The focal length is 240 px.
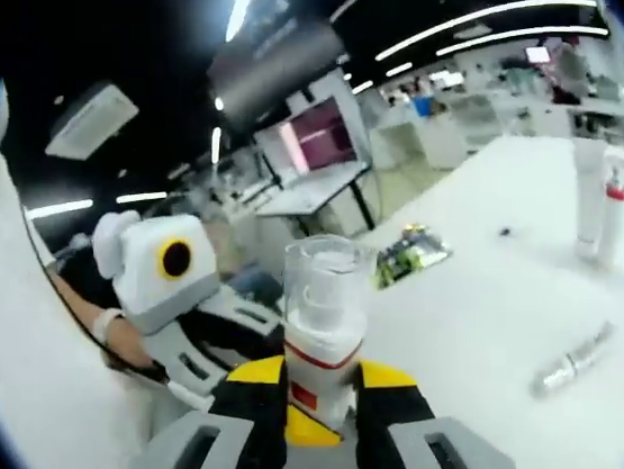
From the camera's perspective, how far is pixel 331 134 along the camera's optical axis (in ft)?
2.254

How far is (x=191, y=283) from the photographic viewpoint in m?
0.140

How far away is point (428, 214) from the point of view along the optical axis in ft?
1.748

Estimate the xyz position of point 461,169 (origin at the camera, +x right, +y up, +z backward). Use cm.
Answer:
(50.0, 23.1, -67.2)

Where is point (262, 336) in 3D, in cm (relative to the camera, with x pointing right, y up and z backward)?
(-3.2, -6.5, -14.0)

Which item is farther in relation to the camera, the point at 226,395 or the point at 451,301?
the point at 451,301

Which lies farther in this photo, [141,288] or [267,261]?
[267,261]

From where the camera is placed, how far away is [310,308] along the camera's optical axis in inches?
3.31

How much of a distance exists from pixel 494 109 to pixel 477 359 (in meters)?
1.895

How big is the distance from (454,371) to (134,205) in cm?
561.3

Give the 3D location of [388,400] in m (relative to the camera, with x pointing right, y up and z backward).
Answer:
(0.025, -0.056, -0.063)

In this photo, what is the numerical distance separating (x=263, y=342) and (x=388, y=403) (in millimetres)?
97

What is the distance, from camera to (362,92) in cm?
431.6

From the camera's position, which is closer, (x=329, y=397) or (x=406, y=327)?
(x=329, y=397)

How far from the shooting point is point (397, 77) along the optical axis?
157.82 inches

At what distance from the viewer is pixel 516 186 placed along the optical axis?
0.433 m

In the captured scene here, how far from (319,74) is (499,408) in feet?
2.374

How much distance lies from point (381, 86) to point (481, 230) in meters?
5.083

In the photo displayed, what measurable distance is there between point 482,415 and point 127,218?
35.7 centimetres

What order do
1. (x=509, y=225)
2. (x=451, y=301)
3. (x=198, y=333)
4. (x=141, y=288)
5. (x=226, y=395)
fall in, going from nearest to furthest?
(x=226, y=395) < (x=141, y=288) < (x=198, y=333) < (x=451, y=301) < (x=509, y=225)

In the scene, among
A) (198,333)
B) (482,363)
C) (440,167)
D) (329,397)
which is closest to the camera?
(329,397)

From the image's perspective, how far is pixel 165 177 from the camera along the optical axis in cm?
437.4

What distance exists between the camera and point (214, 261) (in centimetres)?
15.7
